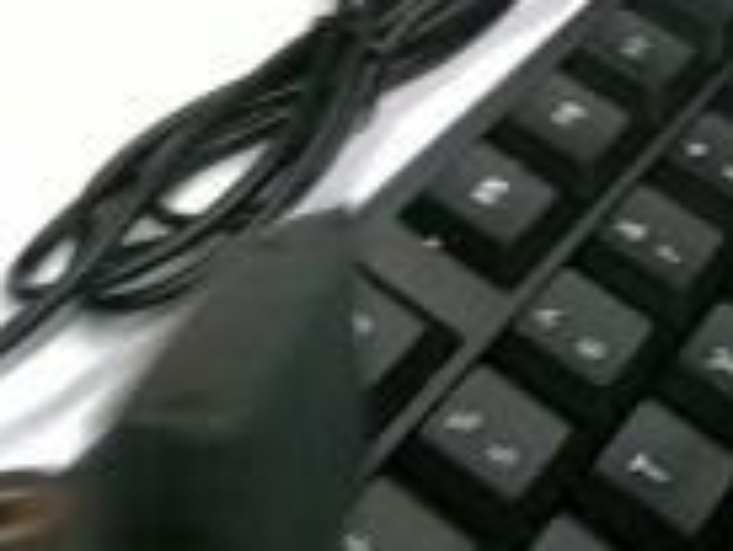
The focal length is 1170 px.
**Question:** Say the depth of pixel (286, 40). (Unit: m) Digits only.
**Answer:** 0.210

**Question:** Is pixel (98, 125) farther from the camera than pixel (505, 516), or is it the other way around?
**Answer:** pixel (98, 125)

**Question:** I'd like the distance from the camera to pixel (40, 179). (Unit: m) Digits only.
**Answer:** 0.191

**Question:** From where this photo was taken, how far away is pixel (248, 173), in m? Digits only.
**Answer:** 0.178

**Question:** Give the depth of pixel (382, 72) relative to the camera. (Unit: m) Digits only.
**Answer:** 0.193

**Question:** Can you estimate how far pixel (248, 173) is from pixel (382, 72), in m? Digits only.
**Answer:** 0.031

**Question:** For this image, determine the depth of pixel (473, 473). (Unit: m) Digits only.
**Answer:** 0.137

